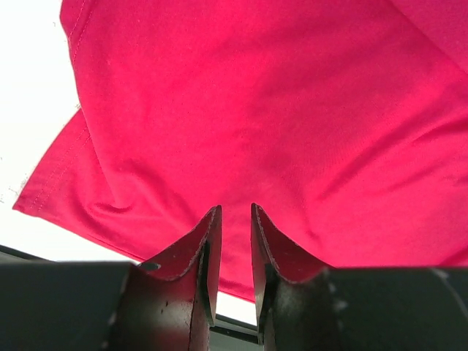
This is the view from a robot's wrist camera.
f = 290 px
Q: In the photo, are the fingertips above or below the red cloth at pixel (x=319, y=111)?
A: below
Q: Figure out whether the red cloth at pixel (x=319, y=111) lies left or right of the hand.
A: right
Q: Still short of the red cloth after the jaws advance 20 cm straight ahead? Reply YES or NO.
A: NO
